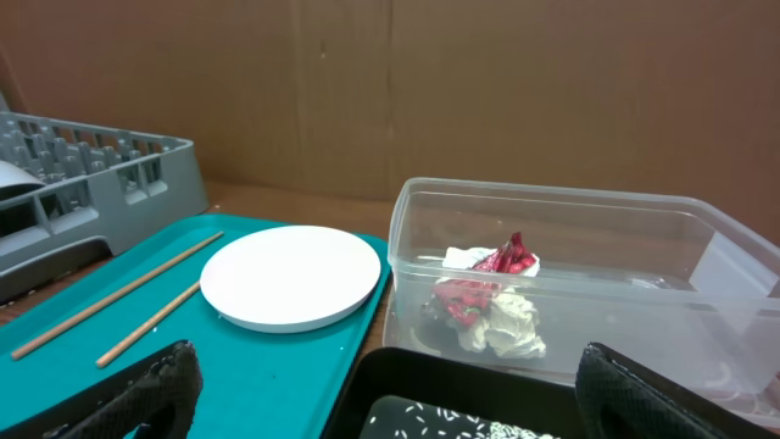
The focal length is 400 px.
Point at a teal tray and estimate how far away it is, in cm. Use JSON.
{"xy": [274, 373], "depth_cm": 31.9}
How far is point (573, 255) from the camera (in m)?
0.451
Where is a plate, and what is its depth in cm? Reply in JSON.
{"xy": [290, 276], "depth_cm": 43.4}
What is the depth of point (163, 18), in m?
0.612
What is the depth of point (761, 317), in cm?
26.5
